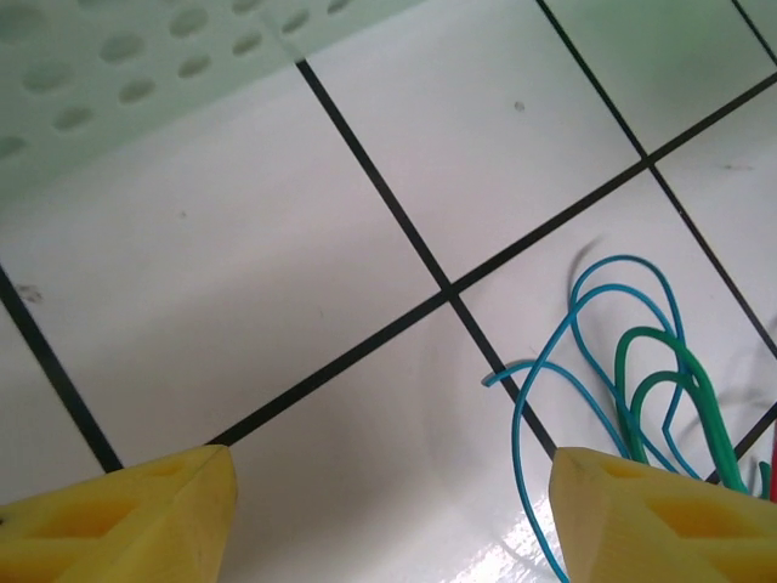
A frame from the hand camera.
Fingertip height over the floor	38 millimeters
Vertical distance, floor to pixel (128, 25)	45 millimeters
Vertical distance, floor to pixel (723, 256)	0 millimeters
